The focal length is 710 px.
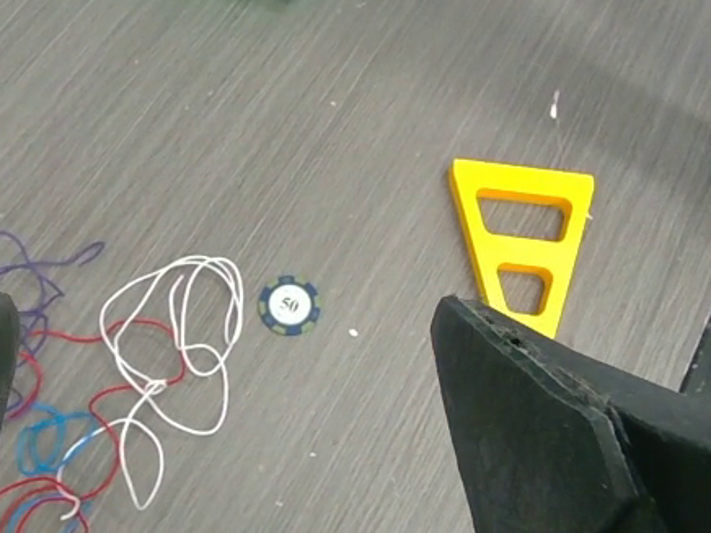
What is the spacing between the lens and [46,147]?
479 mm

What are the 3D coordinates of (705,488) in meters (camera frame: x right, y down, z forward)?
(0.032, 0.020, 0.072)

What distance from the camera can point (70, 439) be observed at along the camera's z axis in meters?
0.42

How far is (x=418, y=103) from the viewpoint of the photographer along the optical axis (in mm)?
531

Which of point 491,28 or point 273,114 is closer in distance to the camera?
point 273,114

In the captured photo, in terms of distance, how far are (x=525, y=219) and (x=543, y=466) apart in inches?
16.48

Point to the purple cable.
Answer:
(15,273)

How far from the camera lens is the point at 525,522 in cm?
11.1

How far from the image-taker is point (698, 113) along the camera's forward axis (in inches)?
22.04

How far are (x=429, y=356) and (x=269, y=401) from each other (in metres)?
0.11

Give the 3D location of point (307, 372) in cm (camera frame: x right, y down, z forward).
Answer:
(-3.2, 6.7, 45.2)

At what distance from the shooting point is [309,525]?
16.60 inches

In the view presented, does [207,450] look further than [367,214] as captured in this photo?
No

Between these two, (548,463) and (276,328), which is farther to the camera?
(276,328)

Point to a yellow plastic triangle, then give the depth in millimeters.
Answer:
[521, 237], 490 millimeters

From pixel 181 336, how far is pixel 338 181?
154 mm

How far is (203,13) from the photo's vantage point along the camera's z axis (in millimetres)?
535

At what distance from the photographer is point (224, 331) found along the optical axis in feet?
1.49

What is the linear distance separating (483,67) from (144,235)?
0.29 metres

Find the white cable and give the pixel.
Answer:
(170, 351)
